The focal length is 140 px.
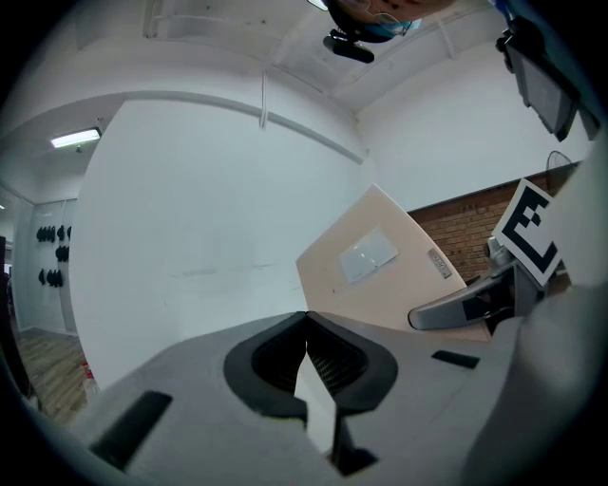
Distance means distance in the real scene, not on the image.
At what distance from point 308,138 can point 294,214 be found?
80.5 cm

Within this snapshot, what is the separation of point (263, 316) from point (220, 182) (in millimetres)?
724

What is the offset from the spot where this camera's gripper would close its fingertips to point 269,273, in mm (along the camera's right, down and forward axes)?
(-188, 115, 616)

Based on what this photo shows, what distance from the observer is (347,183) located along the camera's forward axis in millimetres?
1315

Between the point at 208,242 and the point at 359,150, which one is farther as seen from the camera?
the point at 359,150

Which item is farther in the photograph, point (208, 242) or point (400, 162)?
point (400, 162)

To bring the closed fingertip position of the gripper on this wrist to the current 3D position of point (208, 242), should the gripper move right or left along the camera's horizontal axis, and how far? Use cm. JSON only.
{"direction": "left", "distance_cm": 44.2}

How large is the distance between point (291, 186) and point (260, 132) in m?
0.467

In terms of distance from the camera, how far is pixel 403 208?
137.7 cm

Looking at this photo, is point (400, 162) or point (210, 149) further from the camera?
point (400, 162)

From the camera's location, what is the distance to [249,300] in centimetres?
64.2

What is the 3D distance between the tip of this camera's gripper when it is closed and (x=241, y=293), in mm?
630

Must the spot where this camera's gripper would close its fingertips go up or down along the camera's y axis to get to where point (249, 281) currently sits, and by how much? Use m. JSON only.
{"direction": "down", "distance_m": 0.141}

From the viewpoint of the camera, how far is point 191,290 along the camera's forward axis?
0.504 metres

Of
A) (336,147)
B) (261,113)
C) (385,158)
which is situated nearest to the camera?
(261,113)

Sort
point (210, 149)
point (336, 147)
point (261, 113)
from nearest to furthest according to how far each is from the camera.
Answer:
point (210, 149), point (261, 113), point (336, 147)

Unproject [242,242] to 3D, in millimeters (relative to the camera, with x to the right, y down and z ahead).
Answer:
(-302, 4, 677)

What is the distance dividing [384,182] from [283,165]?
4.189 ft

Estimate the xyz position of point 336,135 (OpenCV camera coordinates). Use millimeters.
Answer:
(353, -1144, 1310)

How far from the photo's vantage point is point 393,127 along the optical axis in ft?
4.453

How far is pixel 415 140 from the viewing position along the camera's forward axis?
118.5 centimetres

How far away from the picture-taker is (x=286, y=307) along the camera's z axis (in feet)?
2.444

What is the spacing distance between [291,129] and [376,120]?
1.449m

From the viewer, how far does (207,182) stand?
0.615 metres

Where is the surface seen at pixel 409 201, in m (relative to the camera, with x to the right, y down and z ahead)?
(1.151, -0.435, 1.321)

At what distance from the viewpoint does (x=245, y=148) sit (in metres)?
0.763

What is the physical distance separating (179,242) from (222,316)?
1.255 ft
